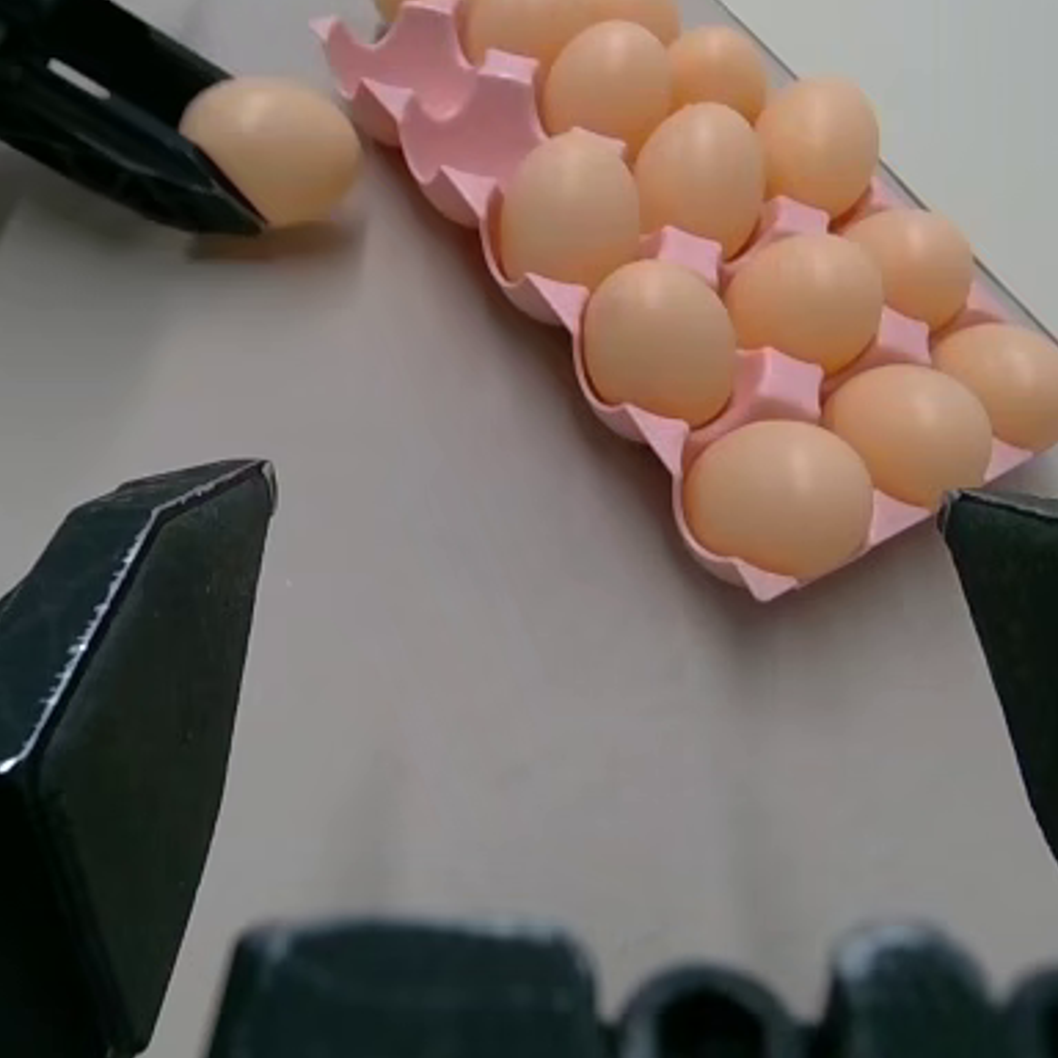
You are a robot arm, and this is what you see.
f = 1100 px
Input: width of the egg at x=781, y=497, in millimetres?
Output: Roughly 42 millimetres
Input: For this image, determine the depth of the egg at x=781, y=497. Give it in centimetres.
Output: Roughly 25 centimetres
